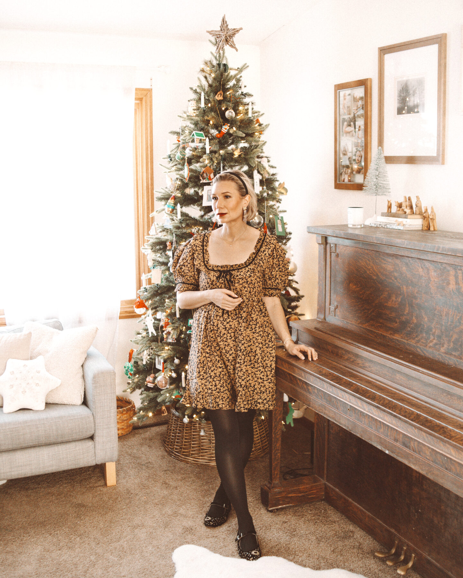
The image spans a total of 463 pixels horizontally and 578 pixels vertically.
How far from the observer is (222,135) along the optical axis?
304 cm

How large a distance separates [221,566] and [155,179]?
2677 mm

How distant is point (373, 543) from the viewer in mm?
2455

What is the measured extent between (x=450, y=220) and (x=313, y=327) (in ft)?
2.57

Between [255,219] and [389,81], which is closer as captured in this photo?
[389,81]

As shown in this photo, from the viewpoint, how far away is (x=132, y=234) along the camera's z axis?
13.4 feet

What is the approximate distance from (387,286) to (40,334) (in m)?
2.03

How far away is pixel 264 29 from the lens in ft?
12.3

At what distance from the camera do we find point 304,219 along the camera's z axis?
3713mm

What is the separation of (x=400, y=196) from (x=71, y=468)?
222 cm

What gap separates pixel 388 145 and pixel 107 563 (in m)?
2.37

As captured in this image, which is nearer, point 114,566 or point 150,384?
point 114,566

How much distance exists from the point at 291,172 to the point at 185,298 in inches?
67.2

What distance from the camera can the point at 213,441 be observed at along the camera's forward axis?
3.26 m

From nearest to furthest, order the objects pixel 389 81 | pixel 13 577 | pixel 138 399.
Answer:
pixel 13 577 → pixel 389 81 → pixel 138 399

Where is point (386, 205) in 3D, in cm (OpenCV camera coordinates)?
(81, -43, 287)

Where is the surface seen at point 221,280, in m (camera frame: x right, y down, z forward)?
(-0.05, -0.04, 2.40)

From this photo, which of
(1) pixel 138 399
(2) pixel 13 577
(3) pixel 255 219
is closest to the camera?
(2) pixel 13 577

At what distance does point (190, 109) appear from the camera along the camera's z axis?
123 inches

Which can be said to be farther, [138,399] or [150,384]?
[138,399]

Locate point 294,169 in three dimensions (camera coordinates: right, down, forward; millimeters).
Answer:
(430, -822, 3777)

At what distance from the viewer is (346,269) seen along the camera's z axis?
8.05 ft

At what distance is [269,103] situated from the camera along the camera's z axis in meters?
4.09
